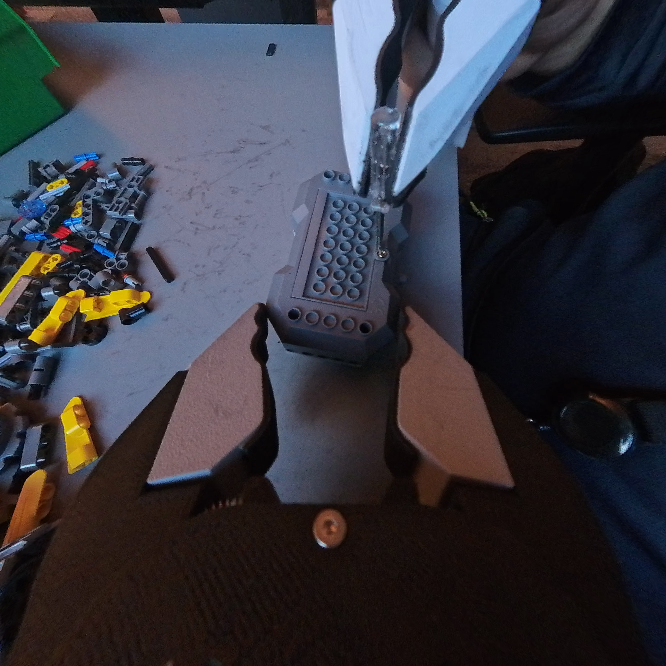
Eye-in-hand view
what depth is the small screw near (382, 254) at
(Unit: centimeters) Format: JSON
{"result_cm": 13.6}
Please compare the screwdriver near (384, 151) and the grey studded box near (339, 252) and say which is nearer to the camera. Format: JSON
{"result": "screwdriver"}
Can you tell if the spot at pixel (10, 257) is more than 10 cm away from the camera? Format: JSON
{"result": true}
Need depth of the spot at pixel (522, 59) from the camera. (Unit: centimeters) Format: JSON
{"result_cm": 18.6}
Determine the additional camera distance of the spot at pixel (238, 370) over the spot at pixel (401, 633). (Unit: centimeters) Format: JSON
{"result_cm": 5.1}
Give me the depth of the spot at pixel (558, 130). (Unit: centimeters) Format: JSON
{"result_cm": 25.8}
